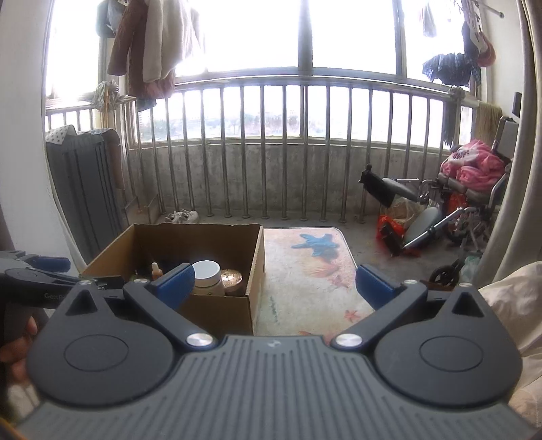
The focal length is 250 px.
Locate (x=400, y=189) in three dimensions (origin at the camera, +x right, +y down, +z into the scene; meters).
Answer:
(0.593, -0.104, 1.109)

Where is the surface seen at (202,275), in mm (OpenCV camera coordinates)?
(-116, 102, 388)

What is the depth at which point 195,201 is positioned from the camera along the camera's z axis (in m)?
2.155

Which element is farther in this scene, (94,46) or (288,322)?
(94,46)

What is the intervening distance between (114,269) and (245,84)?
5.100 feet

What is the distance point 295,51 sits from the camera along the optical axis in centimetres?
156.7

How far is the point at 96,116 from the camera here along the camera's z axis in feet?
5.654

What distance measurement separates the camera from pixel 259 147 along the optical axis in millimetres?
1859

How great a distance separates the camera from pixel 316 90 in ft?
5.209

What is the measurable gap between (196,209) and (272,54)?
142.0 centimetres

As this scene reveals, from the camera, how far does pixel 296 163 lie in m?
1.839

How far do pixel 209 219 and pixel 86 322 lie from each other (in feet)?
6.829

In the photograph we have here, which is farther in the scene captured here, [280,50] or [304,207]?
[304,207]

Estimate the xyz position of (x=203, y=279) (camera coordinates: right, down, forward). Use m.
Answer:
(-0.114, 0.106, 0.381)

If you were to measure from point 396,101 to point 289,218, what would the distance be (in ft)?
3.926

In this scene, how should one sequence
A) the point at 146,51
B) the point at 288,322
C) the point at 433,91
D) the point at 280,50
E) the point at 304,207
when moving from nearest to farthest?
the point at 288,322 → the point at 146,51 → the point at 433,91 → the point at 280,50 → the point at 304,207

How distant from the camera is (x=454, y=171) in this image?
100.9 cm

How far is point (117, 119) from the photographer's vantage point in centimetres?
190.3

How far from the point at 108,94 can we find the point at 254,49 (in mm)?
1330

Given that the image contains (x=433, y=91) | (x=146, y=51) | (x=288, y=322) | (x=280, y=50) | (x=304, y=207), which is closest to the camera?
(x=288, y=322)

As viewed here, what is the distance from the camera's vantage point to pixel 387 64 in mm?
1470

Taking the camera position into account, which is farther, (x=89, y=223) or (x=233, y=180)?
(x=233, y=180)

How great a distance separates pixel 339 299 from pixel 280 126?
4.973 feet
